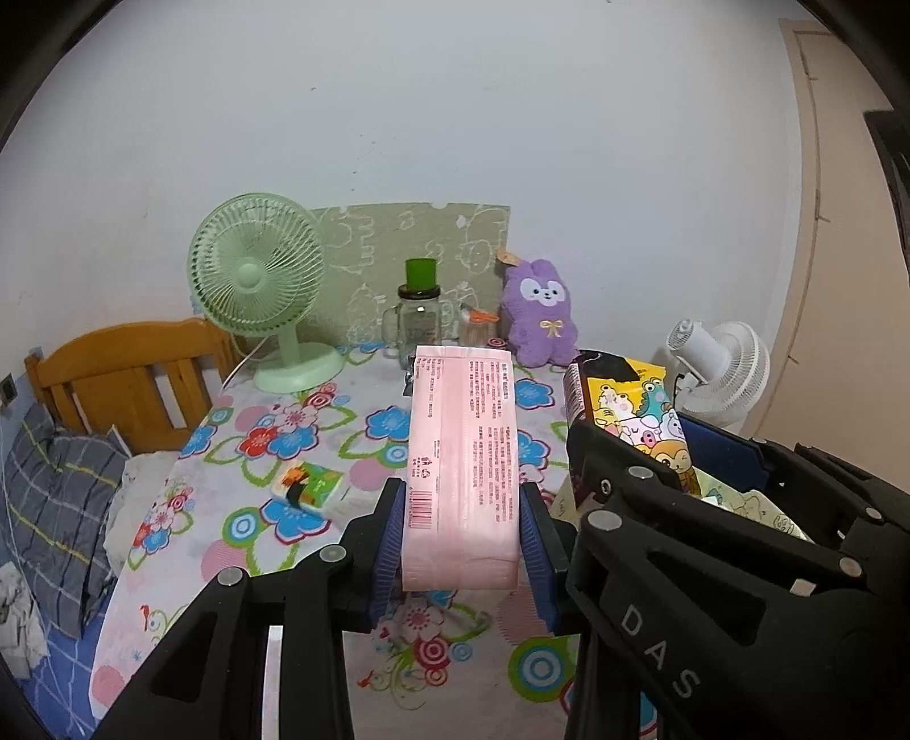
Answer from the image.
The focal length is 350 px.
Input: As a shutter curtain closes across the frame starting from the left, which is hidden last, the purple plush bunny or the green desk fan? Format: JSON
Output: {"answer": "the purple plush bunny"}
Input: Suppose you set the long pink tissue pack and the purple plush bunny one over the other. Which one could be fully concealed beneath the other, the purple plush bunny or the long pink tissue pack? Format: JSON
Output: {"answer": "the long pink tissue pack"}
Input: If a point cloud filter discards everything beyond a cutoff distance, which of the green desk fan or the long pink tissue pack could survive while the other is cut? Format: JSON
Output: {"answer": "the long pink tissue pack"}
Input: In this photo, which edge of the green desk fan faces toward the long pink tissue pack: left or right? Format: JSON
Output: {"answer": "right"}
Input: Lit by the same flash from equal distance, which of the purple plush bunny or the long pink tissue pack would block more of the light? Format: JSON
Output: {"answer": "the purple plush bunny"}
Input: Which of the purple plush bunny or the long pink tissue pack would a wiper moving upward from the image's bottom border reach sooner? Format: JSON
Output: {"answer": "the long pink tissue pack"}
